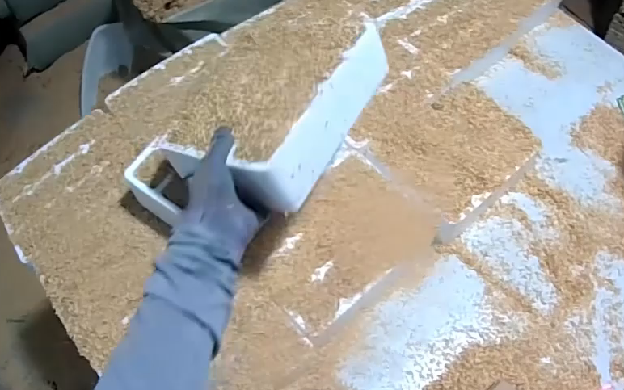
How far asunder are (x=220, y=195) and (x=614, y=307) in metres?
0.621

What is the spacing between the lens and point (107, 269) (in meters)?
0.639

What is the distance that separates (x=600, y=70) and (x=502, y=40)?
10.57 inches

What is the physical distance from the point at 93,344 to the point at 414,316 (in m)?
0.440

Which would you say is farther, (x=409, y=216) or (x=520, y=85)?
(x=520, y=85)

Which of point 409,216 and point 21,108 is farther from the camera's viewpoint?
point 21,108

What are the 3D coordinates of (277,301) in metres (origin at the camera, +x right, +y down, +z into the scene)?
(-0.046, 0.133, 0.614)

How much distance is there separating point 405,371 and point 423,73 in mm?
495

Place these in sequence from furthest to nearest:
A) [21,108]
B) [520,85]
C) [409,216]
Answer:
[21,108]
[520,85]
[409,216]

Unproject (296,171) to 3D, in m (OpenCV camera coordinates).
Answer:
(-0.016, -0.024, 0.493)

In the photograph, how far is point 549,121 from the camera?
868 millimetres

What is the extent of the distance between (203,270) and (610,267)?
0.650 m

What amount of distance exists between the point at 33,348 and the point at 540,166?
59.21 inches

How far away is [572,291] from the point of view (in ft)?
2.242

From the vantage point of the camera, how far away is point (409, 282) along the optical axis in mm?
690

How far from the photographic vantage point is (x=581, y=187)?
784 mm

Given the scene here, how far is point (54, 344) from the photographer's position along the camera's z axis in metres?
1.342

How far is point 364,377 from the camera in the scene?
63.3 centimetres

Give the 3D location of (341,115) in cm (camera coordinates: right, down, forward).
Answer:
(3.1, -8.7, 53.9)

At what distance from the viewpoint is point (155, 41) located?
5.824 ft

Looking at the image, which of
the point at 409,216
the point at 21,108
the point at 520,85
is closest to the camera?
the point at 409,216

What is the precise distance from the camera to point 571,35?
99.6cm
